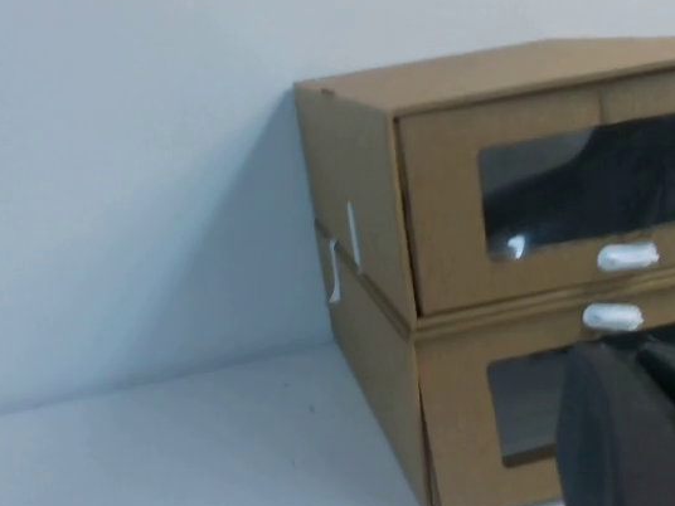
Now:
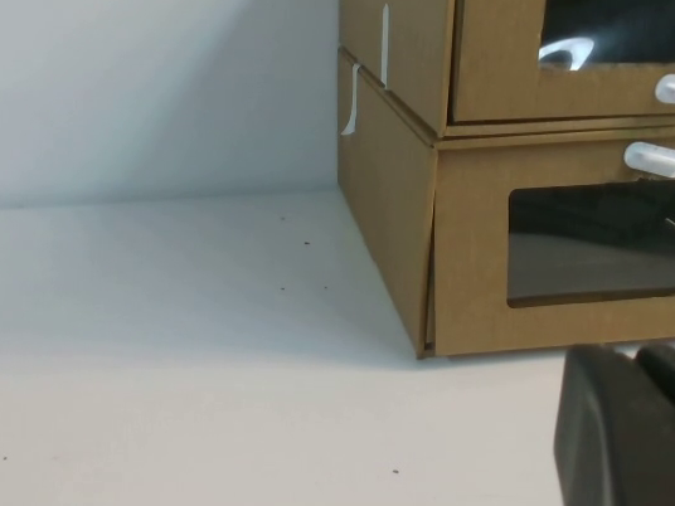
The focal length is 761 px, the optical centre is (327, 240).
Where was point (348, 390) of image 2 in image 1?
out of view
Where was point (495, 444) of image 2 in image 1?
out of view
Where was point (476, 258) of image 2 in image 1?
[467, 430]
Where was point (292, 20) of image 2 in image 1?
[270, 200]
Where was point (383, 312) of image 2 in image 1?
[392, 479]
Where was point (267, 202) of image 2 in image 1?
[270, 366]
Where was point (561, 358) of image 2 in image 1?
out of view
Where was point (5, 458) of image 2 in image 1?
out of view
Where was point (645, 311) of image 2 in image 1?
hidden
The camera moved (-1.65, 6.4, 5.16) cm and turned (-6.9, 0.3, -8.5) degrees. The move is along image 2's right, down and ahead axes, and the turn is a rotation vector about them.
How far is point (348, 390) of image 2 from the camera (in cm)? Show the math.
In image 1: out of view, so can't triangulate
Depth by eye ≈ 45.4 cm
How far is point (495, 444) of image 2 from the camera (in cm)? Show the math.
In image 1: out of view, so can't triangulate
Depth by eye ≈ 40.8 cm
